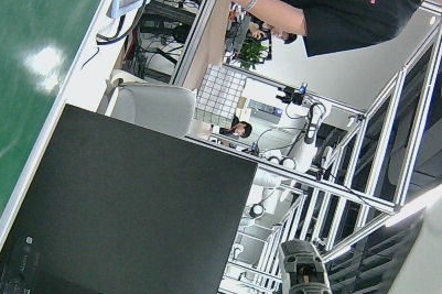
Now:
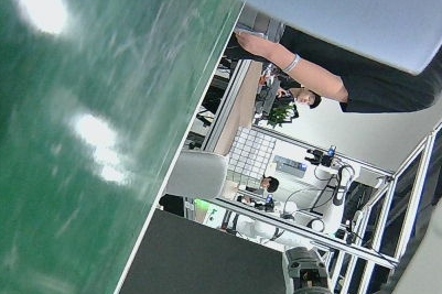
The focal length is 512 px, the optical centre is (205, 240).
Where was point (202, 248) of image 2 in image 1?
[153, 153]
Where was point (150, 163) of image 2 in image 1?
out of view
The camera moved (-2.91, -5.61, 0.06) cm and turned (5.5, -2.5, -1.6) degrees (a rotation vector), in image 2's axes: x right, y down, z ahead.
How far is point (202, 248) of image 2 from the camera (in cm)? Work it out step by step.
Match in image 1: (153, 153)
Lens distortion: small
Corrected for the turn = (153, 153) rotated by (-5.5, 2.5, 1.6) degrees = (178, 202)
Disparity in y = 202 - 248 = -46 px
Pixels from centre = 202 - 240 = -38 px
Depth = (focal length × move down - pixels from centre × move ahead) / disparity = (512 × (-5.61) - (-38) × 0.06) / (-46) = (-2872.32 - (-2.28)) / (-46) = -2870.04 / (-46) = 62.4 cm
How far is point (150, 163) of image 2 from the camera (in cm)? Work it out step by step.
Match in image 1: out of view, so can't triangulate
Depth ≈ 26.4 cm
